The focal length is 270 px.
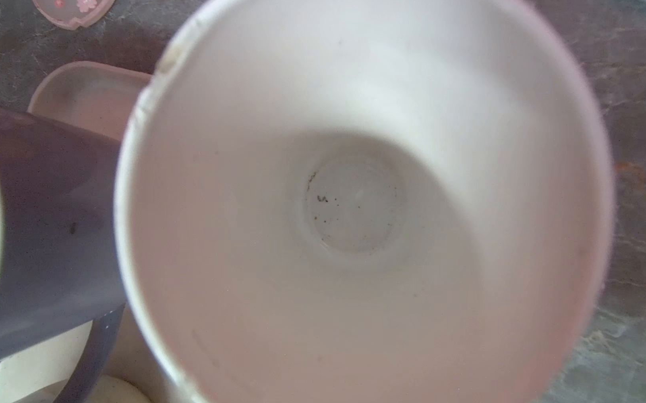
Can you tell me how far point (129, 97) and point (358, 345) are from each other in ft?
0.621

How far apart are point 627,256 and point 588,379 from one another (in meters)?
0.062

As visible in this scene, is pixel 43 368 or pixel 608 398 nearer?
pixel 608 398

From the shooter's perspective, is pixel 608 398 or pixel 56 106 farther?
pixel 56 106

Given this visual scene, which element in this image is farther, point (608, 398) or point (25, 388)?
point (25, 388)

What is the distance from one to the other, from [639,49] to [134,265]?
0.232 metres

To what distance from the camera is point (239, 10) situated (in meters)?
0.045

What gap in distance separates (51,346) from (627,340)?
1.067 ft

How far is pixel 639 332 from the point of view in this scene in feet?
0.419

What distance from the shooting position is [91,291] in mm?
107

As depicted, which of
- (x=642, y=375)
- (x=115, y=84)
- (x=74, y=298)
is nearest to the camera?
(x=74, y=298)

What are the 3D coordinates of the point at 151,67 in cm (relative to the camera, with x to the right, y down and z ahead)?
(-10.9, -8.1, 17.6)

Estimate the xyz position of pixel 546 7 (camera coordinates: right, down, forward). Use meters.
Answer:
(0.124, -0.100, 0.136)

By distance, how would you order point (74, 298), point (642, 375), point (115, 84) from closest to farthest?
point (74, 298)
point (642, 375)
point (115, 84)

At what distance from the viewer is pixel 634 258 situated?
0.128 meters

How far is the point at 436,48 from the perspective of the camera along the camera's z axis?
0.155 ft

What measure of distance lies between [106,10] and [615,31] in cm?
30.4

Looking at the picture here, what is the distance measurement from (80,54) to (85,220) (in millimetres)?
152

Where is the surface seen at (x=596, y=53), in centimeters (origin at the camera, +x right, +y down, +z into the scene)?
(14.8, -7.5, 13.2)

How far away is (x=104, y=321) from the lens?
14.1cm

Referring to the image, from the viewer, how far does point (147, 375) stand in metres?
0.167

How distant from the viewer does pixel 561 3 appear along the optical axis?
13.5cm

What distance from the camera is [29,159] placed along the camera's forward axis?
87 millimetres
